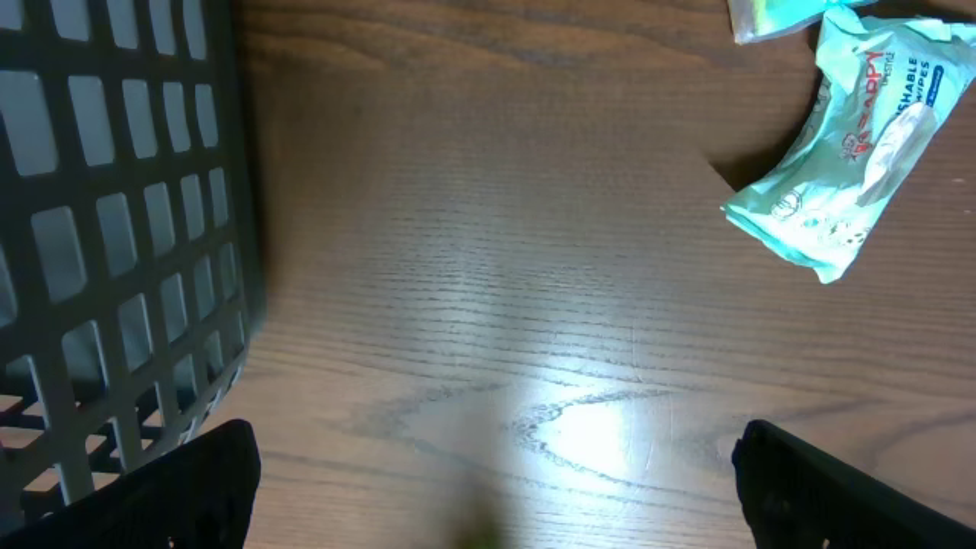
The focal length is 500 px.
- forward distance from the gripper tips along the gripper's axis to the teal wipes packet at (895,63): 14 cm
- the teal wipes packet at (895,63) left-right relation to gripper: right
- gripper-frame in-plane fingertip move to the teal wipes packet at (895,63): 16 cm right; 6 cm up
